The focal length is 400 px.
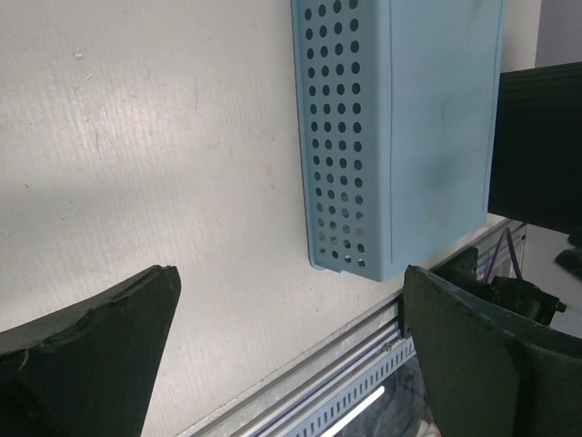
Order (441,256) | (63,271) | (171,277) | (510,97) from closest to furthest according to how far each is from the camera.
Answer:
1. (171,277)
2. (63,271)
3. (510,97)
4. (441,256)

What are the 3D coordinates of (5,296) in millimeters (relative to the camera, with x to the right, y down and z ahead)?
(-172, 47, 235)

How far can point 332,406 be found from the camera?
474mm

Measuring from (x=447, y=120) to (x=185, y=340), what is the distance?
29.1 centimetres

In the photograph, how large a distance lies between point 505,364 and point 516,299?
1.548ft

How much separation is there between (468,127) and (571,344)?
33.9 centimetres

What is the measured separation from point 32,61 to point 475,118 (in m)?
0.360

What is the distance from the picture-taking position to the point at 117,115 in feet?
0.831

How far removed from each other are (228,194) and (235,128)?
0.170ft

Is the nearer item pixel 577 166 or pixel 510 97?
pixel 577 166

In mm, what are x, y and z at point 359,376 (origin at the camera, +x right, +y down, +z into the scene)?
(87, 200, 497)

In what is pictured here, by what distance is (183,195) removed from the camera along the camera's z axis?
293 mm

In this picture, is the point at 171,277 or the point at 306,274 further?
the point at 306,274

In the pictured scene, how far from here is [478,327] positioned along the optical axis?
3.43 inches

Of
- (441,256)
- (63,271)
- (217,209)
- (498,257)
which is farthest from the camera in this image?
(498,257)

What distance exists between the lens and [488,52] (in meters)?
0.370

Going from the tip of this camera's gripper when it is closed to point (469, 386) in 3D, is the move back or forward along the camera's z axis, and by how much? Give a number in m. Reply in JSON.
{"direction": "back", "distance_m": 0.058}

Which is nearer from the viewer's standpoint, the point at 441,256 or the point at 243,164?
the point at 243,164

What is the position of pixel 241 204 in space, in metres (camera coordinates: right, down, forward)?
(-0.041, -0.012, 0.328)

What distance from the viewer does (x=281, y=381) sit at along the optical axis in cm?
40.6

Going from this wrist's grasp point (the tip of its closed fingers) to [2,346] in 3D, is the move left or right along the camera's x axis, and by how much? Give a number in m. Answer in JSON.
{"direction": "left", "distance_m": 0.052}

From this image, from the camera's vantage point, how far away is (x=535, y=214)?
0.454 metres

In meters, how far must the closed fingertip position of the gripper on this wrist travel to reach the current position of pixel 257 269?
0.207

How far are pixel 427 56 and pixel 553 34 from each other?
19.73 inches

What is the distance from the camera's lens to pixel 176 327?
12.35 inches

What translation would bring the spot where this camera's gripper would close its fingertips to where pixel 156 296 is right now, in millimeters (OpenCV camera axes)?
(-43, 6, -20)

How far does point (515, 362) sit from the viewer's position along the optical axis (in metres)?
0.072
